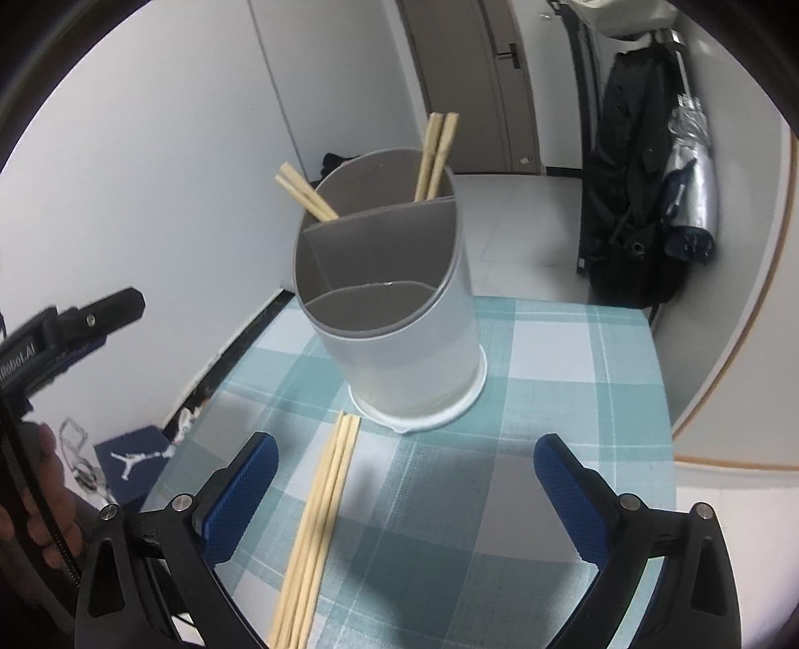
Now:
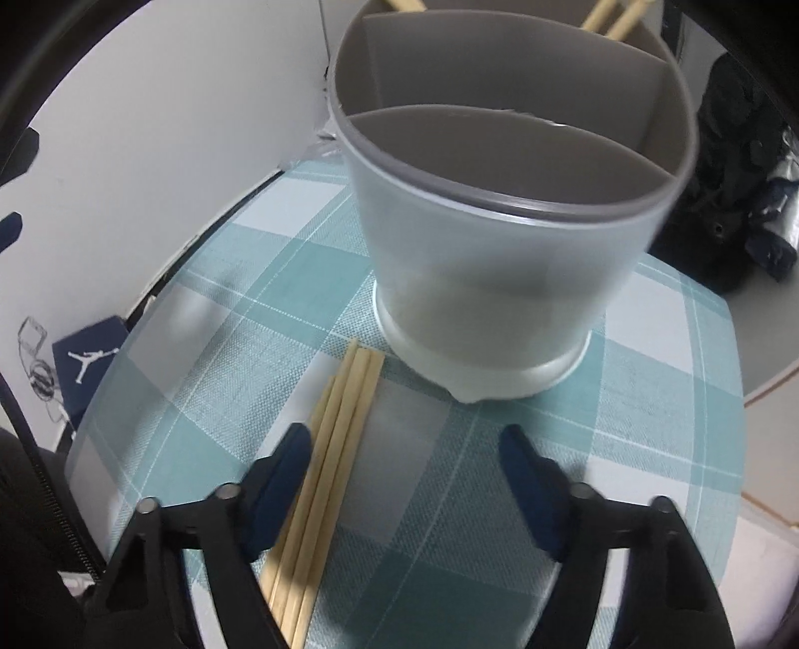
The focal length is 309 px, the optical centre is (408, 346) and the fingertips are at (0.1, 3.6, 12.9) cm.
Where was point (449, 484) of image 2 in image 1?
[401, 483]
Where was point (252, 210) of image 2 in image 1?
[268, 337]
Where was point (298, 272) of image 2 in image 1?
[305, 376]
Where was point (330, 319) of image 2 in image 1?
[328, 402]
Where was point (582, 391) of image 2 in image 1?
[488, 415]
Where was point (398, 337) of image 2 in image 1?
[362, 403]
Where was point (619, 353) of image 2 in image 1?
[519, 384]
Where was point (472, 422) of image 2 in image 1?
[413, 446]
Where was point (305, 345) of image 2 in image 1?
[314, 419]
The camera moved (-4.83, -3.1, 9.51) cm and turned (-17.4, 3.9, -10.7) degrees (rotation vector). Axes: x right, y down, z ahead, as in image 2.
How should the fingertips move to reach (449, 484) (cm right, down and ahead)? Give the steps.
Same point in image 1: (401, 483)
Lens distortion: small
Corrected for the turn = (401, 483) rotated by (17.4, -3.9, 10.7) degrees = (366, 377)
Disparity in y = 377 - 484 = -107 px
Pixels from centre = 377 - 346 = 31 px
Depth = (focal length · move down - pixels from centre · move ahead) / disparity = (309 · (-3.1) - 31 · 9.51) / (-107) = (-957.9 - 294.81) / (-107) = -1252.71 / (-107) = 11.7 cm
Right of the camera ≈ 1.7 cm
Down from the camera ≈ 5.7 cm
Offset = (right, down, depth) - fingertips = (1.7, 5.7, 11.7) - (0.1, 3.6, 12.9) = (1.6, 2.1, -1.2) cm
Between the fingers? maybe
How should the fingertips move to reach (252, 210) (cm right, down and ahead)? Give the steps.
Same point in image 1: (268, 337)
Lens distortion: too large to triangulate
Depth by eye ≈ 22.7 cm
Right of the camera ≈ -13.7 cm
Down from the camera ≈ -11.9 cm
Offset = (right, down, depth) - fingertips = (-13.7, -11.9, 22.7) - (0.1, 3.6, 12.9) = (-13.8, -15.5, 9.8) cm
Between the fingers? no
